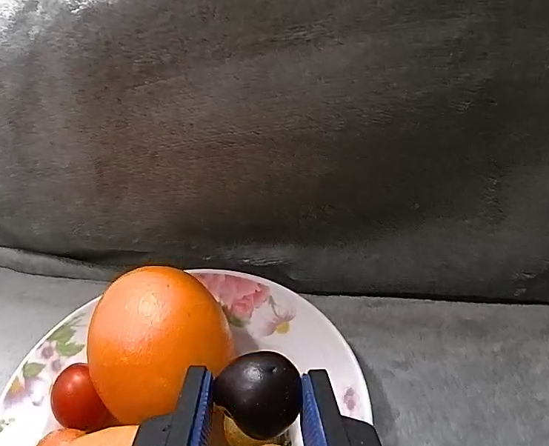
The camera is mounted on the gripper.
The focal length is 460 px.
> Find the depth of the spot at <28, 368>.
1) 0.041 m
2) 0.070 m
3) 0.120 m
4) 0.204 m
4) 0.204 m
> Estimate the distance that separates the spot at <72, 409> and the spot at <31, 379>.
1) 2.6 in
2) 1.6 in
2) 1.6 in
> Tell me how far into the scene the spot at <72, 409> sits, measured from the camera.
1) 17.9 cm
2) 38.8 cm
1) 17.9 cm
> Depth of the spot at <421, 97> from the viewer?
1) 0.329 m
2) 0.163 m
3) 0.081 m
2) 0.163 m
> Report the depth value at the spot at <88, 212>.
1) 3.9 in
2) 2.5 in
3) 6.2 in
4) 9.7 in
4) 9.7 in
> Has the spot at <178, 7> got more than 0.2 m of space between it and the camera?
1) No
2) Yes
1) No
